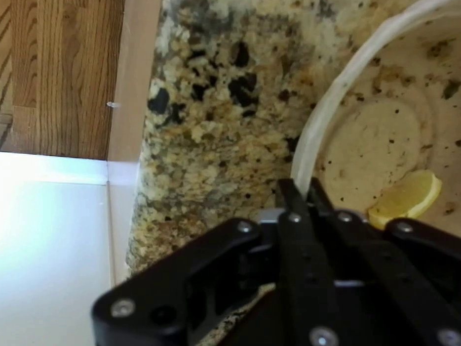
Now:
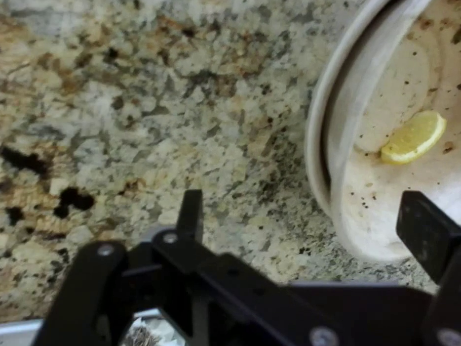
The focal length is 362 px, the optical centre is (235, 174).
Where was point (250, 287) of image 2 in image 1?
on the gripper
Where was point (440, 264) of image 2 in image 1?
on the gripper
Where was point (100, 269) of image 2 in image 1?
on the gripper
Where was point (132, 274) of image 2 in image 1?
on the gripper
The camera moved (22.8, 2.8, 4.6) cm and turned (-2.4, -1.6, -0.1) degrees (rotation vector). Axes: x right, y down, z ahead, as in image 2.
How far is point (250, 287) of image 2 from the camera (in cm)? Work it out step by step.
Match in image 1: it moves with the camera, so can't triangulate
Estimated depth: about 8.6 cm
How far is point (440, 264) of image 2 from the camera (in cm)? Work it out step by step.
Match in image 1: it moves with the camera, so can't triangulate
Estimated depth: about 13.0 cm
